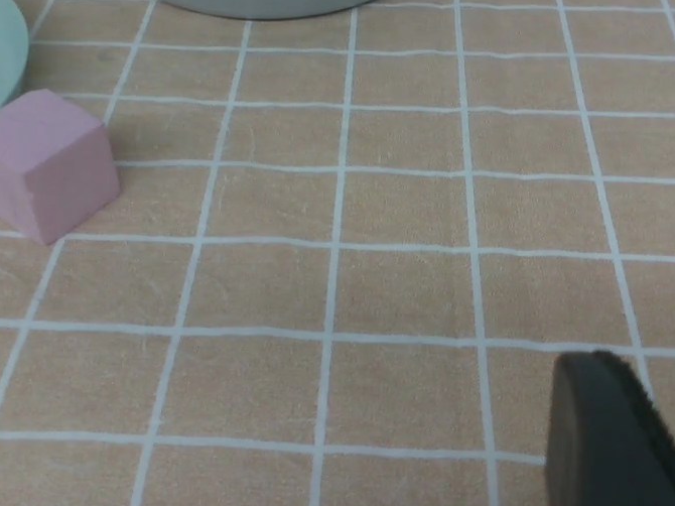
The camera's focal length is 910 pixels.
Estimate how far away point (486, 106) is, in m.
0.370
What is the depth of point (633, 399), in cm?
9.9
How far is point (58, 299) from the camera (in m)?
0.299
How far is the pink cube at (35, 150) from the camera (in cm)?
31.0
